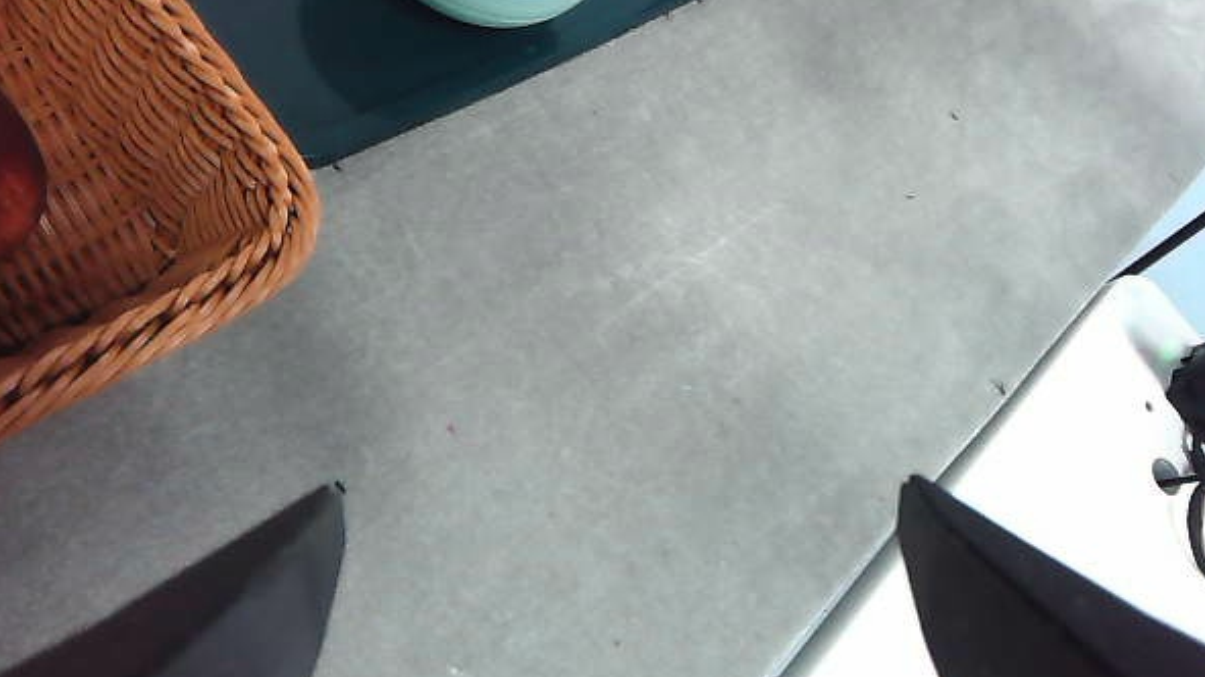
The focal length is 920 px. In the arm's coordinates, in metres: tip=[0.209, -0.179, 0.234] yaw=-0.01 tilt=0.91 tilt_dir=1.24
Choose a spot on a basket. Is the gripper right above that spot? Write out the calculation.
Basket: at (182, 217)
Going straight down, the gripper lands at: (383, 673)
Error right in the picture ≈ -0.084 m
Error up in the picture ≈ 0.132 m
Picture right, in the arm's axes = (cos(yaw), sin(yaw)) = (cos(-0.01), sin(-0.01)) = (1.000, -0.010)
Picture up, in the arm's axes = (-sin(yaw), cos(yaw)) = (0.010, 1.000)
Move = error right × picture right + error up × picture up = -0.084 × (1.000, -0.010) + 0.132 × (0.010, 1.000) = (-0.083, 0.133) m
Goal = tip + move = (0.209, -0.179) + (-0.083, 0.133) = (0.126, -0.046) m
Length of the move = √((-0.083)² + 0.133²) = 0.157 m
Lined up (within 0.02 m)? 0.157 ≥ 0.02, so no
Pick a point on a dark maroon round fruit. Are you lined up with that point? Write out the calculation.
Dark maroon round fruit: at (1, 162)
Going straight down, the gripper lands at: (383, 673)
Error right in the picture ≈ -0.126 m
Error up in the picture ≈ 0.117 m
Picture right, in the arm's axes = (cos(yaw), sin(yaw)) = (cos(-0.01), sin(-0.01)) = (1.000, -0.010)
Picture up, in the arm's axes = (-sin(yaw), cos(yaw)) = (0.010, 1.000)
Move = error right × picture right + error up × picture up = -0.126 × (1.000, -0.010) + 0.117 × (0.010, 1.000) = (-0.125, 0.118) m
Goal = tip + move = (0.209, -0.179) + (-0.125, 0.118) = (0.084, -0.061) m
Length of the move = √((-0.125)² + 0.118²) = 0.172 m
Lined up (within 0.02 m)? 0.172 ≥ 0.02, so no
